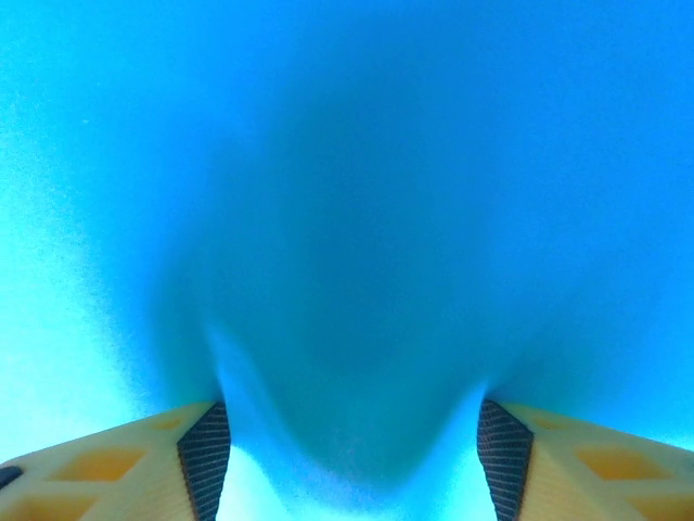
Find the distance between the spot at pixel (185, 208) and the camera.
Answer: Approximately 74 millimeters.
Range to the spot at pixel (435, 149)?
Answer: Its depth is about 69 millimeters.
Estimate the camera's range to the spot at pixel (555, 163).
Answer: That's 70 millimeters.
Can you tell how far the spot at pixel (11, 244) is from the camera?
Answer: The spot at pixel (11, 244) sits about 78 millimeters away.
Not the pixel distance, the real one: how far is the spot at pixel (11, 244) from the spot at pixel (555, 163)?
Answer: They're about 98 millimeters apart.
